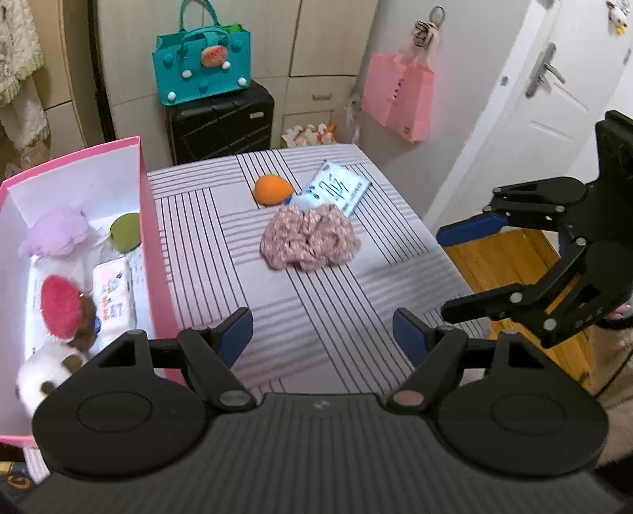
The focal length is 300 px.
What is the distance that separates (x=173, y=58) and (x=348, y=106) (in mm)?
791

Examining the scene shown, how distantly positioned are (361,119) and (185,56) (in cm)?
79.9

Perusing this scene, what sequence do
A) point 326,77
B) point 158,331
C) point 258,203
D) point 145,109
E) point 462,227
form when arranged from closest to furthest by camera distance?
point 158,331 < point 462,227 < point 258,203 < point 145,109 < point 326,77

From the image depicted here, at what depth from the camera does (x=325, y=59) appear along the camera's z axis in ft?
3.37

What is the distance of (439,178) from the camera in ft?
3.08

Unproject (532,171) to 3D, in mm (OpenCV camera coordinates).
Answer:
(964, -332, 1045)

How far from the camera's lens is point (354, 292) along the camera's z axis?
12.72 inches

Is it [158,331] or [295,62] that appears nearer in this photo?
[158,331]

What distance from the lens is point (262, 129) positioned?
3.019 ft

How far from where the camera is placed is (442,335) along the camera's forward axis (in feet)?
0.32

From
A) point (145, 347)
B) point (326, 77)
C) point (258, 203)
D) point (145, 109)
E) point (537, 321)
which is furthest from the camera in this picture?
point (326, 77)

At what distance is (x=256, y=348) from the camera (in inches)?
10.36

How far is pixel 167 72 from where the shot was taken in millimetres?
635

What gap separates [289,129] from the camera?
1.25 meters

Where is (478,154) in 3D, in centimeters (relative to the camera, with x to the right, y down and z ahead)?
(53.3, -30.0, 85.2)

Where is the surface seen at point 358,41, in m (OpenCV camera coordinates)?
(0.165, -0.844, 1.010)

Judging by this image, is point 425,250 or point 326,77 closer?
point 425,250

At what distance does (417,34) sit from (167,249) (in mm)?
976

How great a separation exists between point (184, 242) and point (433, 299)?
0.30 metres

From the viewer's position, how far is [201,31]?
505 millimetres

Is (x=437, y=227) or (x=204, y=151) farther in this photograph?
(x=437, y=227)

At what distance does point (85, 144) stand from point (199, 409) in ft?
4.20

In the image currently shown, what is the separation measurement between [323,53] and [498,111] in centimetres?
69.8
